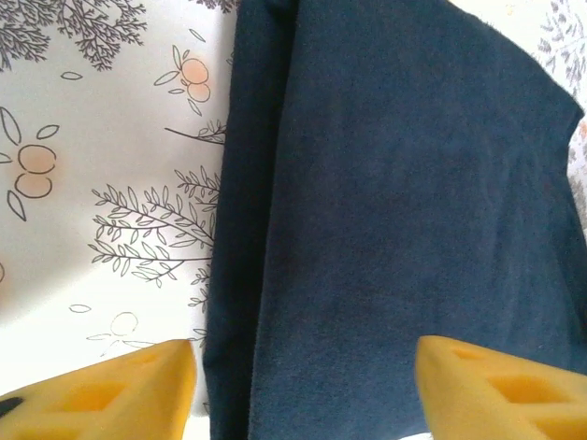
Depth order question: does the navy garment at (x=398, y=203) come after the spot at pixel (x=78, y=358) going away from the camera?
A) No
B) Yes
B
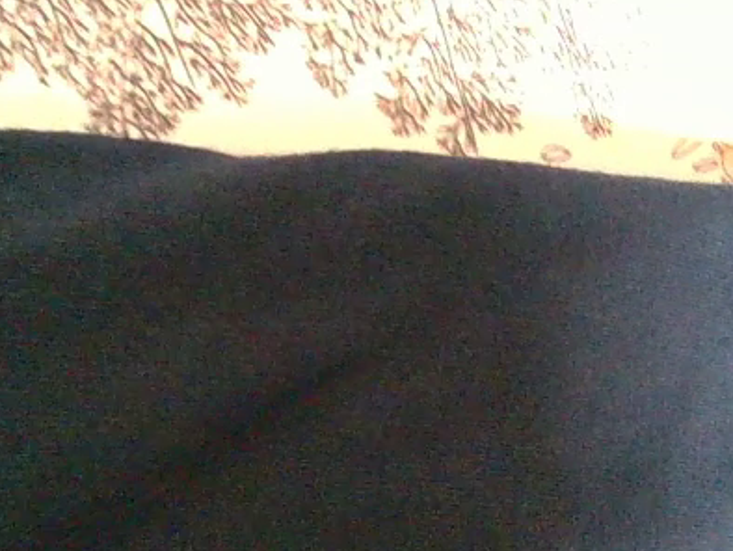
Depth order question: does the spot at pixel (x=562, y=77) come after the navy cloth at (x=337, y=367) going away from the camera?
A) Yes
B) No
A
